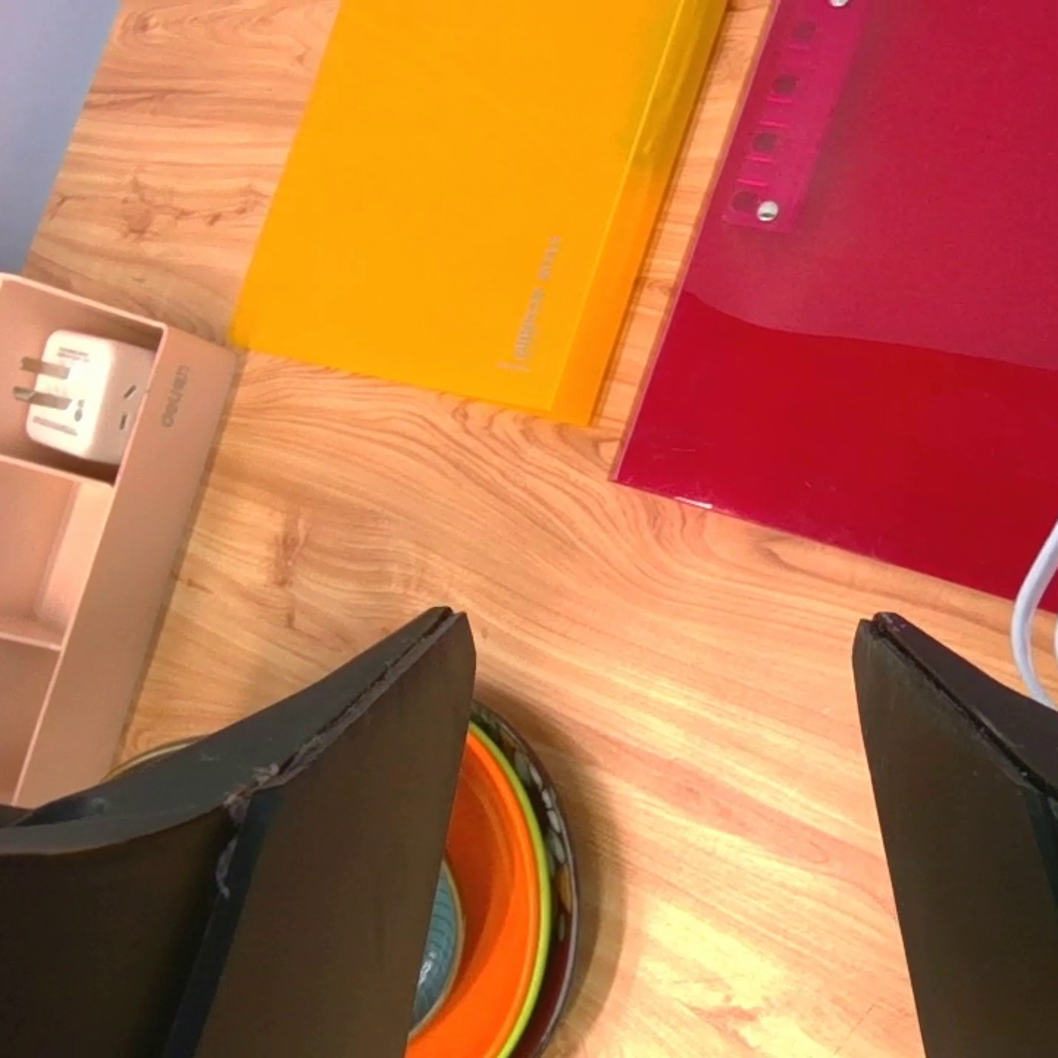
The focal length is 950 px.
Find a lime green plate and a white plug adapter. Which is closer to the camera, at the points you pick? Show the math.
Lime green plate: pixel (544, 900), depth ≈ 31.9 cm
White plug adapter: pixel (85, 387), depth ≈ 43.9 cm
Depths: 31.9 < 43.9
Closer: lime green plate
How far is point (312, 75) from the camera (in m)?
0.506
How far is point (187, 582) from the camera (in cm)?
47.6
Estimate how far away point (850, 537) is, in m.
0.321
